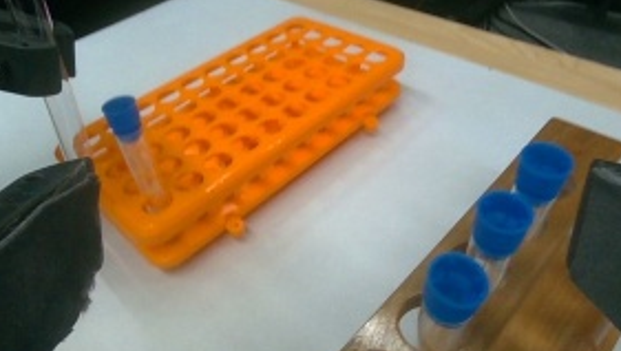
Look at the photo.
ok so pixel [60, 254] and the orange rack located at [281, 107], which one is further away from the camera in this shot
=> the orange rack located at [281, 107]
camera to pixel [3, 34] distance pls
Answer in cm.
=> about 18.6cm
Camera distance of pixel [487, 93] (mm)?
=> about 406mm
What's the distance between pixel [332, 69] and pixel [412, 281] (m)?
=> about 0.218m
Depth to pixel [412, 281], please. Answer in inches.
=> about 7.1in
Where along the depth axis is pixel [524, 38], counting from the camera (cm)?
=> about 171.5cm
